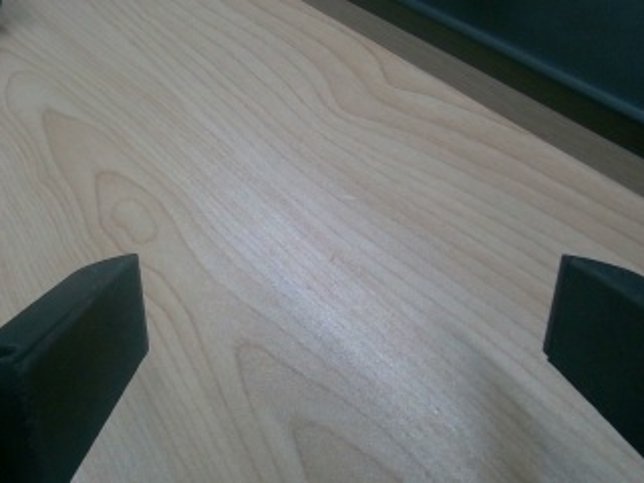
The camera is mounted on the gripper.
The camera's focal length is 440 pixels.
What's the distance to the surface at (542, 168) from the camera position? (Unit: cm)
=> 17.0 centimeters, roughly.
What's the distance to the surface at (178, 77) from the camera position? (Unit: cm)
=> 22.3 centimeters, roughly.
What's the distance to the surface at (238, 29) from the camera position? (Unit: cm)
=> 24.5 centimeters, roughly.
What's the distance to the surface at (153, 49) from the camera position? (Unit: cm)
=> 24.0 centimeters, roughly.
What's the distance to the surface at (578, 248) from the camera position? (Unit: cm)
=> 14.8 centimeters, roughly.
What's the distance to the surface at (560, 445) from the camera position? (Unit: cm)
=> 11.4 centimeters, roughly.
